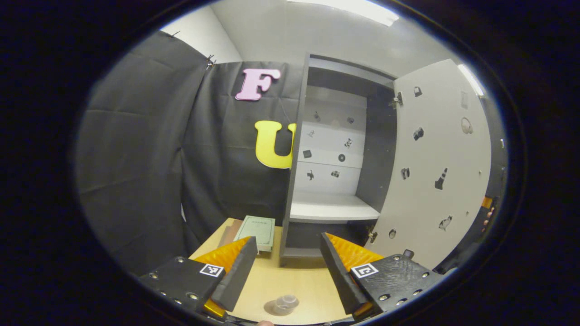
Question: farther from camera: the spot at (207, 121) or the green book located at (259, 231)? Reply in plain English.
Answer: It would be the spot at (207, 121).

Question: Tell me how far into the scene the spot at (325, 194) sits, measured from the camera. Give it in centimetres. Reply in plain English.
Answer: About 72.6 centimetres.

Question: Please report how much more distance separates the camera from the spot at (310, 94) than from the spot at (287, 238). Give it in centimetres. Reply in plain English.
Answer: About 11.5 centimetres.

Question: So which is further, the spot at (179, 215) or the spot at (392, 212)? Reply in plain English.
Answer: Probably the spot at (179, 215).

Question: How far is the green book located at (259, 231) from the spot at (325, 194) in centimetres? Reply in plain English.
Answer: It comes to 40.5 centimetres.

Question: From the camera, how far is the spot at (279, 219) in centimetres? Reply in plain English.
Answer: About 94.9 centimetres.

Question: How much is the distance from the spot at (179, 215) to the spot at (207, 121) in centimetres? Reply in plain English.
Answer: It comes to 79.6 centimetres.

